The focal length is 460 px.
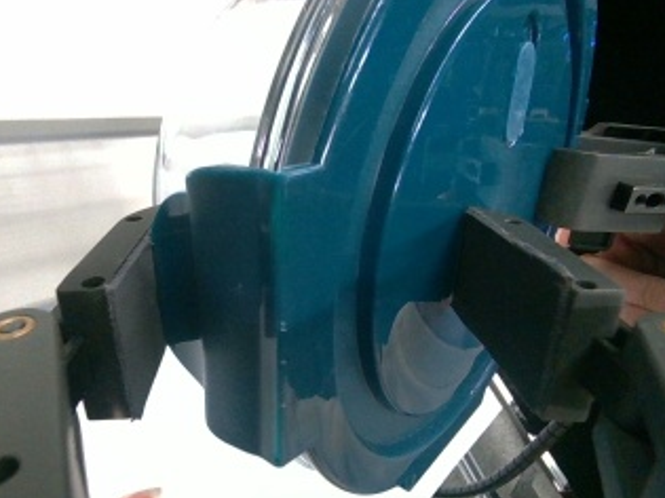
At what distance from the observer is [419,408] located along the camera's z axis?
121 mm

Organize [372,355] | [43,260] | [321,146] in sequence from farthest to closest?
[43,260], [372,355], [321,146]

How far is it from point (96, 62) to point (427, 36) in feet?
1.391

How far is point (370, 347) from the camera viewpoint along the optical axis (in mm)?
91

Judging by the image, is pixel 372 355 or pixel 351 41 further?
pixel 372 355

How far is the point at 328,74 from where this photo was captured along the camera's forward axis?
7.3 cm

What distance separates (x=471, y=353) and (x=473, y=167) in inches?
2.50

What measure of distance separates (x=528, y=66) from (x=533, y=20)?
0.011m

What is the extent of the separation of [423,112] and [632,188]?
0.087 m

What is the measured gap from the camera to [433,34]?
0.085 meters

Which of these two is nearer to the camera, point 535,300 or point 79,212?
point 535,300

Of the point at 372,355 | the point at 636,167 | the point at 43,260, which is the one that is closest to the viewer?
the point at 372,355

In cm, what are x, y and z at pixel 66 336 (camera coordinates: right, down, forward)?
(-4.3, 1.4, 7.0)

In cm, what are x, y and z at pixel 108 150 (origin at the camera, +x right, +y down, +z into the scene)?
(-19.2, -8.4, 37.5)

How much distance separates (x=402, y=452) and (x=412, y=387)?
21mm

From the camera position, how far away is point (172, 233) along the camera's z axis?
88 mm

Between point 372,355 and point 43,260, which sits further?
point 43,260

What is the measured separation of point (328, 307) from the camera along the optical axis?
0.268 ft

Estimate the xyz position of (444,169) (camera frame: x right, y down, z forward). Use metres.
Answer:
(0.023, -0.017, 0.098)

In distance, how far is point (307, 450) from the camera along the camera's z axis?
8.8cm

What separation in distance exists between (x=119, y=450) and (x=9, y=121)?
26.0 centimetres

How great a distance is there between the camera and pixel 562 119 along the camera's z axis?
15.2 cm

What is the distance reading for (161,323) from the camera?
89 millimetres
